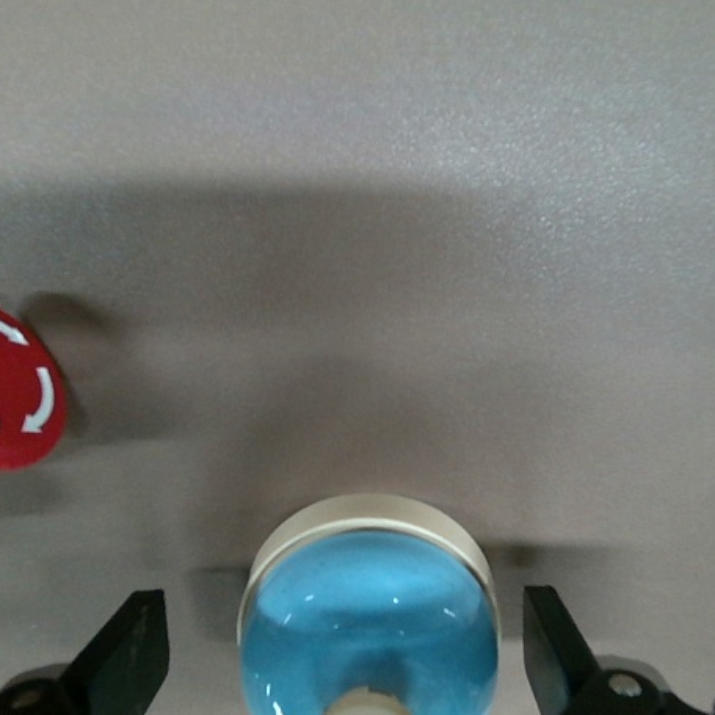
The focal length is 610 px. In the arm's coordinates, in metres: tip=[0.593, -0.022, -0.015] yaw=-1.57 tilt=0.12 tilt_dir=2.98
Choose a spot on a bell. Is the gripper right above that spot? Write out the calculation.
Bell: pixel (370, 637)
Spot straight below the gripper: (344, 599)
Gap right in the picture: about 0.009 m
Gap up in the picture: about 0.018 m (as if seen from straight overhead; perspective puts the point's pixel below the landing spot)
Picture right, in the arm's axes = (cos(yaw), sin(yaw)) = (cos(-1.57), sin(-1.57)) = (0.001, -1.000)
Picture up, in the arm's axes = (-sin(yaw), cos(yaw)) = (1.000, 0.001)
Move = gap right * picture right + gap up * picture up = 0.009 * (0.001, -1.000) + 0.018 * (1.000, 0.001) = (0.018, -0.009) m
Target = tip + move = (0.593, -0.022) + (0.018, -0.009) = (0.611, -0.031) m
Length of the move = sqrt(0.018^2 + (-0.009)^2) = 0.02012 m
Lined up (within 0.02 m)? 0.02012 >= 0.02, so no
